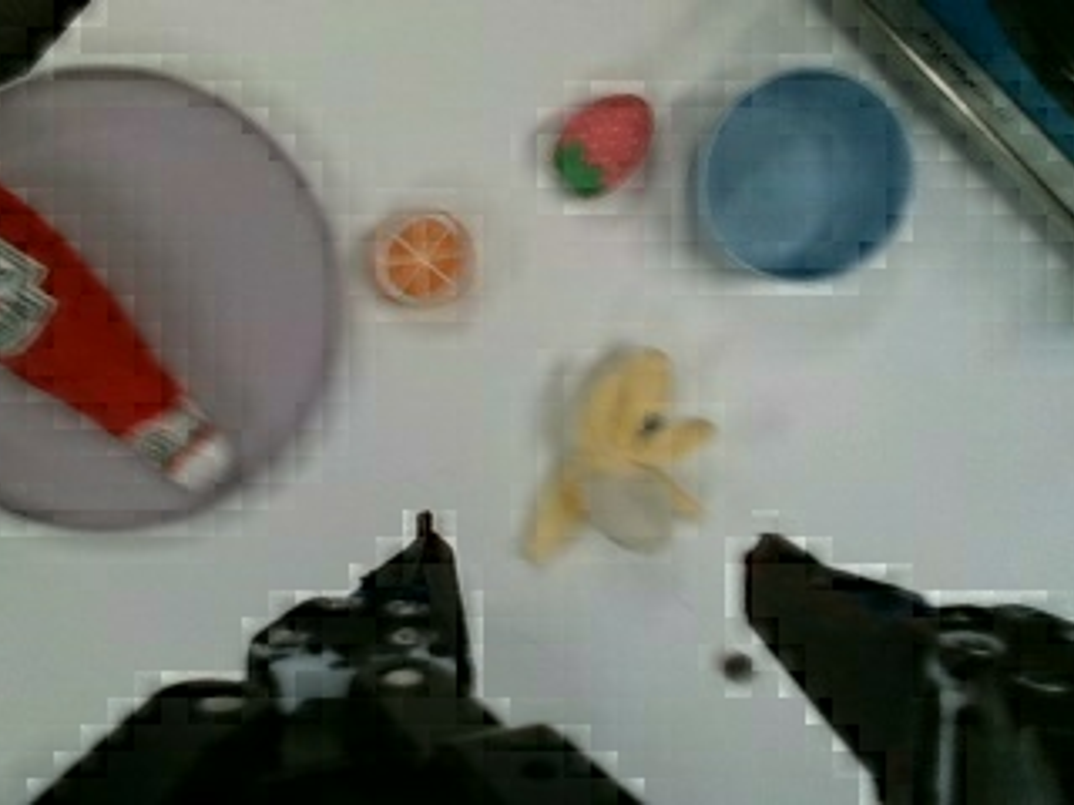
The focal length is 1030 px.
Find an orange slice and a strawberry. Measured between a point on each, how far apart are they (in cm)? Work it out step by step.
Orange slice: pixel (421, 243), depth ~ 58.2 cm
Strawberry: pixel (605, 142), depth ~ 55.8 cm
Gap across the image ~ 11.1 cm
Depth gap = 58.2 - 55.8 = 2.4 cm
Straight-line distance = sqrt(gap across the image**2 + depth gap**2) = sqrt(11.1**2 + 2.4**2) = 11.4 cm
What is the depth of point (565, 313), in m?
0.586
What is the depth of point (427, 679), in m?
0.110
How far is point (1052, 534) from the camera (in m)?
0.572
